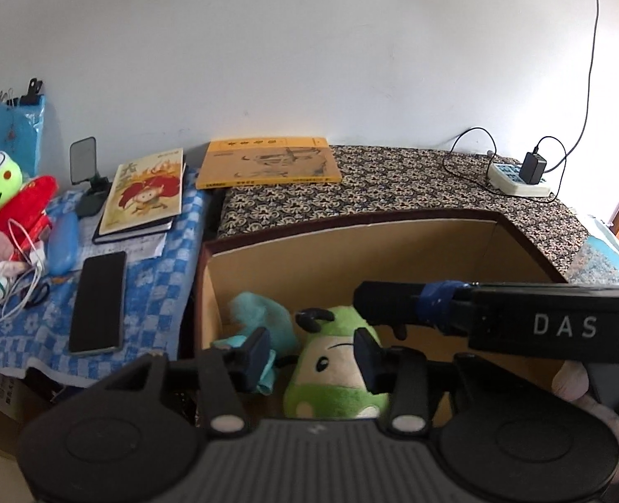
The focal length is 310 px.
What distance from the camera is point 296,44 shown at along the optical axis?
0.505 metres

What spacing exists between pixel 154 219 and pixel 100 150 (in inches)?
13.59

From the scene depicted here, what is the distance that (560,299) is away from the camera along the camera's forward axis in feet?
0.215

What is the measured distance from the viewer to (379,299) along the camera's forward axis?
0.436ft

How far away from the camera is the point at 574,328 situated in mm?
59

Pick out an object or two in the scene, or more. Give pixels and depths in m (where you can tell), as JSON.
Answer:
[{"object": "open cardboard box", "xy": [351, 253], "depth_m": 0.287}, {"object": "teal plush", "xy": [264, 311], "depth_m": 0.247}, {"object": "red plush", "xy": [20, 208]}, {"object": "green plush toy", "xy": [335, 381], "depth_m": 0.193}, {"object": "yellow book", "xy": [268, 164], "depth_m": 0.550}, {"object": "phone", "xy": [99, 303], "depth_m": 0.316}]

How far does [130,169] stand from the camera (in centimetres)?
50.8

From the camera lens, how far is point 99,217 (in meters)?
0.457

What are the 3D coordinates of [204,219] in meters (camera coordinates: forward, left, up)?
(0.482, 0.171, 0.052)

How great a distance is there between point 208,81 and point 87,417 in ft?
2.069

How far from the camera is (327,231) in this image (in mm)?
267

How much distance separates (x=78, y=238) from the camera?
0.407 meters

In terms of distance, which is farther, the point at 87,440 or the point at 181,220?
the point at 181,220

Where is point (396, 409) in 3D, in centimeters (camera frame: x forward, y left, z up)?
(6.3, -2.0, -3.6)

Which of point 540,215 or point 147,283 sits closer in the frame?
point 147,283

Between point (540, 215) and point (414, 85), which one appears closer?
point (540, 215)

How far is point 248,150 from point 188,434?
0.591m

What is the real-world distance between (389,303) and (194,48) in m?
0.603
